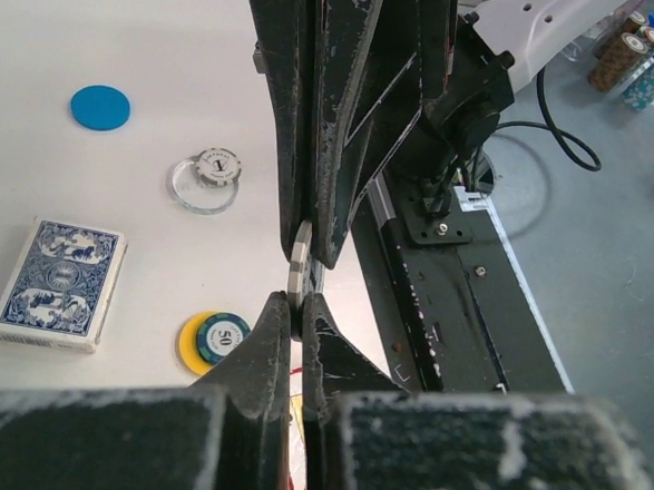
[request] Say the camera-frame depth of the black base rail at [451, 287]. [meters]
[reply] About 0.443 m
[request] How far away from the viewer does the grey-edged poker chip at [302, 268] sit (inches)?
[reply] About 5.3 in
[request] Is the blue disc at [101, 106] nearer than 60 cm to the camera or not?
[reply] Yep
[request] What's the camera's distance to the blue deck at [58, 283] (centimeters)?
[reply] About 32.1 cm
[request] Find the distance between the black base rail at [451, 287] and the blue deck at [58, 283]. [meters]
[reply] About 0.324 m
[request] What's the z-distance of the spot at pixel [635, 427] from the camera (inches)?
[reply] About 17.2 in
